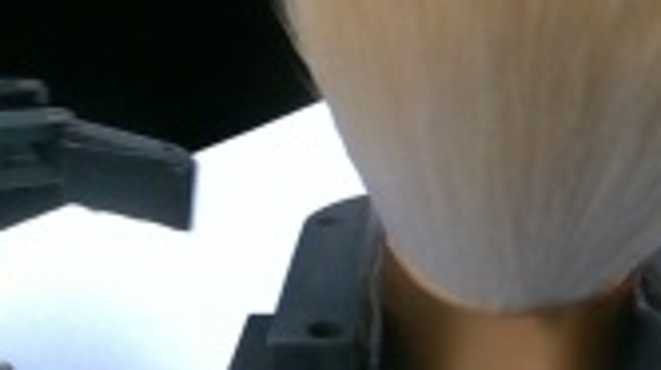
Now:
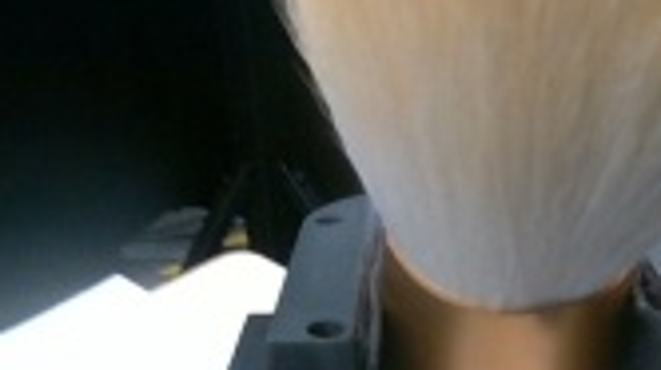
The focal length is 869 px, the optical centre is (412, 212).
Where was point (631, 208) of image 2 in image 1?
on the gripper
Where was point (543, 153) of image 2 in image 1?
moved
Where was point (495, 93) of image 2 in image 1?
moved
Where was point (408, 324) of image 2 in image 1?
on the gripper
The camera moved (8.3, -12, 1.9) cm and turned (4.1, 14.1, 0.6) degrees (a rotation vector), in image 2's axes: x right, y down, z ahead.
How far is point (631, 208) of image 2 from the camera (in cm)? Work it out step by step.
In image 1: it moves with the camera, so can't triangulate
Depth ≈ 7.0 cm
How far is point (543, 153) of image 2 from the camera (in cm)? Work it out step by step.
In image 1: it moved, so can't triangulate
Depth ≈ 6.6 cm
